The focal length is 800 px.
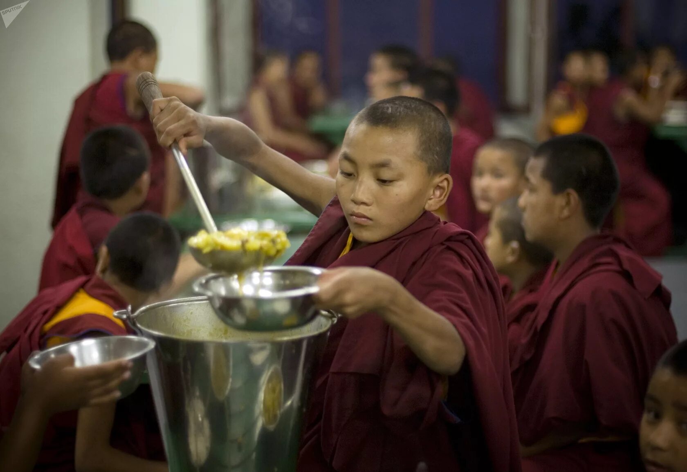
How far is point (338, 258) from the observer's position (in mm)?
1808

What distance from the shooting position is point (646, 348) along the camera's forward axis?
227cm

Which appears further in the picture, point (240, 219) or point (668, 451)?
point (240, 219)

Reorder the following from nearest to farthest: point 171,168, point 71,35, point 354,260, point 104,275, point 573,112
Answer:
point 354,260 < point 104,275 < point 71,35 < point 171,168 < point 573,112

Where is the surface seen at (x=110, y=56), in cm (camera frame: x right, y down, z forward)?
(-111, -86, 383)

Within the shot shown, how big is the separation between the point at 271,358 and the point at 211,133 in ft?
2.71

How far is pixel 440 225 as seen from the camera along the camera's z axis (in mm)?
1716

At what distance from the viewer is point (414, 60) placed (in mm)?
5809

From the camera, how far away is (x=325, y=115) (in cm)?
851

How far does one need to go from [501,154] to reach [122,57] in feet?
5.99

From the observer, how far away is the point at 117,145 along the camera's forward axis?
3035 millimetres

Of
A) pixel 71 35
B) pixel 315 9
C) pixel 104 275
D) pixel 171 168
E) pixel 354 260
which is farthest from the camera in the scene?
pixel 315 9

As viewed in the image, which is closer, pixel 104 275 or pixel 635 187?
pixel 104 275

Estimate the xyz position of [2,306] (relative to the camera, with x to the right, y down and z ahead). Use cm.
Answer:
(-103, 21, 243)

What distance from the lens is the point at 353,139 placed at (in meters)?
1.68

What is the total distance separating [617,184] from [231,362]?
1.72 metres

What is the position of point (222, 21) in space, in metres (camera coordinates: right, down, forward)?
(-1.24, -2.21, 8.28)

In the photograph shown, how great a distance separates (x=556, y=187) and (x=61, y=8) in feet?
5.51

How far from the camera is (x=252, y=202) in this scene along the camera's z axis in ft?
14.9

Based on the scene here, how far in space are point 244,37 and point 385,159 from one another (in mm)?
7440

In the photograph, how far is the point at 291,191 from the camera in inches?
85.0

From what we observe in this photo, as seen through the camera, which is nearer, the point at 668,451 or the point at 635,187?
the point at 668,451

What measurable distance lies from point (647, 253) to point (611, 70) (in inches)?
142
